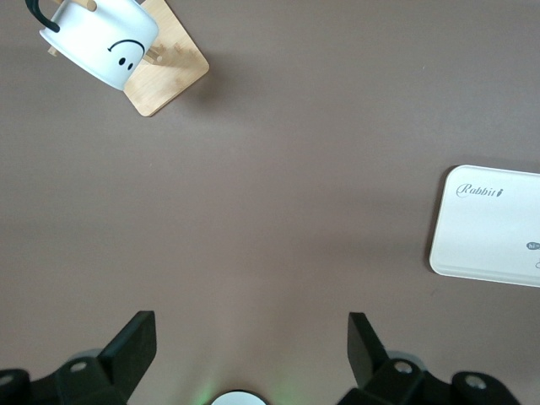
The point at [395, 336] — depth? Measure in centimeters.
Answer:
Approx. 68.1 cm
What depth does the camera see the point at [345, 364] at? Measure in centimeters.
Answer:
Approx. 69.6 cm
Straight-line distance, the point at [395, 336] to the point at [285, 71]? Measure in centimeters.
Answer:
Approx. 57.7 cm
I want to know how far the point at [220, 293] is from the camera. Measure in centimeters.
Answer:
Approx. 67.9 cm
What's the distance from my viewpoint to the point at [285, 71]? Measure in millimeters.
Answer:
Approx. 604 mm
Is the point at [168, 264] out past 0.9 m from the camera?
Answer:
No
